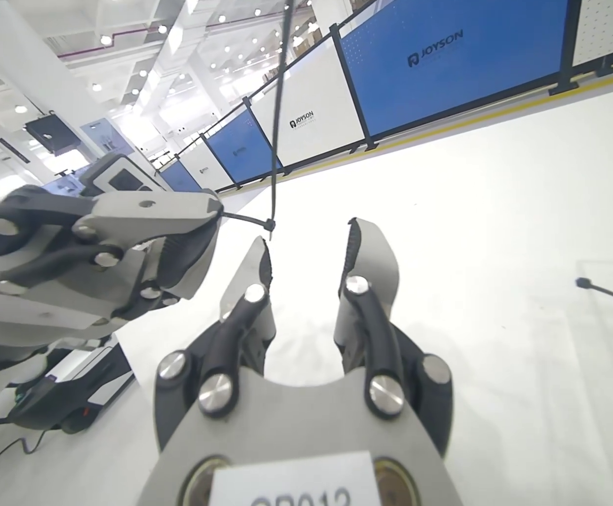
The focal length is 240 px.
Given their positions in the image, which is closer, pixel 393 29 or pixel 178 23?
pixel 393 29

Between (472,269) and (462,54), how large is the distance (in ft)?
7.574

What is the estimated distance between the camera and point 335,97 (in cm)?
223.0

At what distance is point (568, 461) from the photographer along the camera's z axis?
102 mm

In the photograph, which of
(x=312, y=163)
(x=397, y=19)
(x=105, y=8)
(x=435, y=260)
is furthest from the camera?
(x=105, y=8)

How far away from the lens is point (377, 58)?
1834mm

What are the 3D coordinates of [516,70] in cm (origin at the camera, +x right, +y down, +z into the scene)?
(153.2, -133.4, 151.2)

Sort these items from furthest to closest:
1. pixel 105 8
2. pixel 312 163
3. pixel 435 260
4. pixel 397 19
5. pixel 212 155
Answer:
pixel 105 8 → pixel 212 155 → pixel 312 163 → pixel 397 19 → pixel 435 260

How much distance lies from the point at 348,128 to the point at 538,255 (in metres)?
2.650

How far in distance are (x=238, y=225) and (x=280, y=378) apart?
469mm

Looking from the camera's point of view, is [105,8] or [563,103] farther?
[105,8]

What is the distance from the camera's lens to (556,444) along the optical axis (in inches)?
4.25

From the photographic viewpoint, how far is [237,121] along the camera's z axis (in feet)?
9.894

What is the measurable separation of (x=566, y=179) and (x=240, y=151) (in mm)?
3763

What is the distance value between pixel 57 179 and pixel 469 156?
6505 mm

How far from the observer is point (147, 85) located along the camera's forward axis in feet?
19.247

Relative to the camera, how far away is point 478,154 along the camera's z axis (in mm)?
323

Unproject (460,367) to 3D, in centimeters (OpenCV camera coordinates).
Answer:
(10.3, 7.5, 14.9)

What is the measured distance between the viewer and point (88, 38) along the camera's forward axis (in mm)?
4821

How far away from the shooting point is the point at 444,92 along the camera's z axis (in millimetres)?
1800

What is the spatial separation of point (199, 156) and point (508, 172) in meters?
4.521

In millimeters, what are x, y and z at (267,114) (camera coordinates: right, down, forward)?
(-472, -1765, 2721)

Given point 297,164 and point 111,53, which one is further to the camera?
point 111,53
